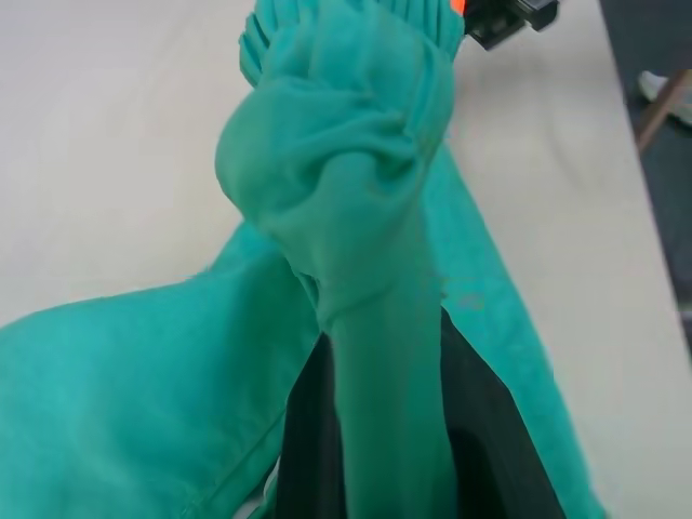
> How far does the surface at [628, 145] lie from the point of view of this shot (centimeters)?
28.7 cm
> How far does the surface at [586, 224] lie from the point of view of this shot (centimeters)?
25.6 cm
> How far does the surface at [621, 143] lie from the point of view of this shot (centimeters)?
28.8 cm
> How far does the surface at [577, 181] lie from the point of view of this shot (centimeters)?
27.2 cm
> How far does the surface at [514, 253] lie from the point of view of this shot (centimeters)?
24.6 cm
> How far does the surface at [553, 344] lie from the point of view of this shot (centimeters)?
22.0 cm
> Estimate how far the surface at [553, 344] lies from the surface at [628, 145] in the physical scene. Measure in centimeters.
16.3 cm
